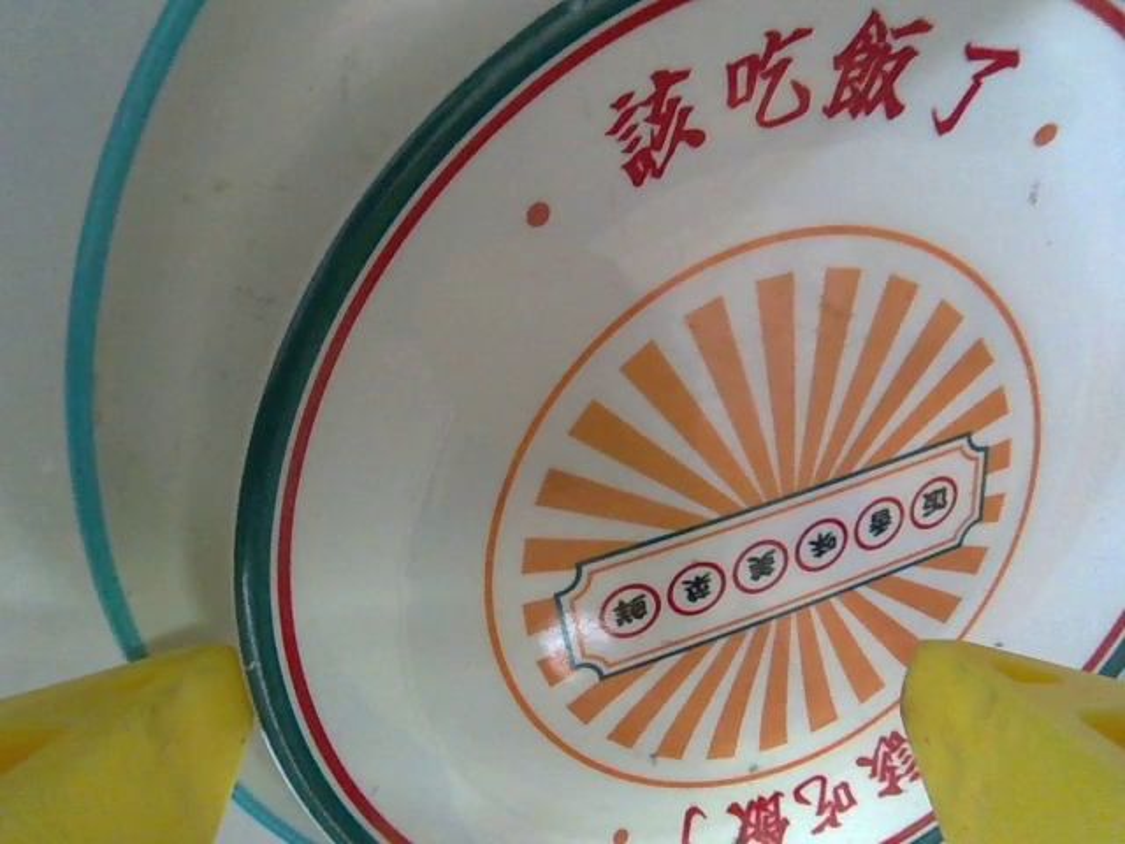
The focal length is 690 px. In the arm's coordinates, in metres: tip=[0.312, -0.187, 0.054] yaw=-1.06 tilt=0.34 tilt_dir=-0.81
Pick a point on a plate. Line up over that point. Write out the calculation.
Plate: pixel (689, 396)
Going straight down, the gripper lands at: (533, 595)
Error right in the image ≈ 0.027 m
Error up in the image ≈ 0.031 m
Image right, in the arm's axes = (cos(yaw), sin(yaw)) = (cos(-1.06), sin(-1.06)) = (0.489, -0.872)
Image up, in the arm's axes = (-sin(yaw), cos(yaw)) = (0.872, 0.489)
Move = error right · image right + error up · image up = 0.027 · (0.489, -0.872) + 0.031 · (0.872, 0.489) = (0.040, -0.008) m
Target = tip + move = (0.312, -0.187) + (0.040, -0.008) = (0.352, -0.195) m
Length of the move = √(0.040² + (-0.008)²) = 0.041 m
Already lined up (within 0.02 m)? 0.041 ≥ 0.02, so no
